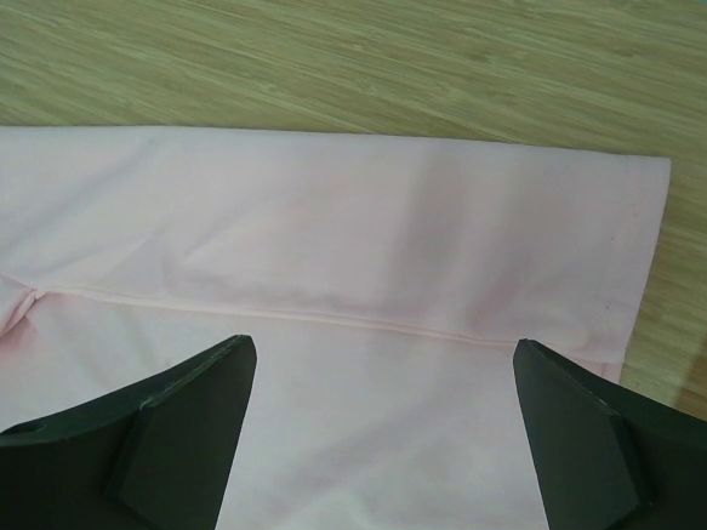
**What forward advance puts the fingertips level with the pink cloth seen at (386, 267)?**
Around 10.0 centimetres to go.

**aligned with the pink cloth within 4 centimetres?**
No

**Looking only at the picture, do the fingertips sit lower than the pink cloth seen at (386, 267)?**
Yes.

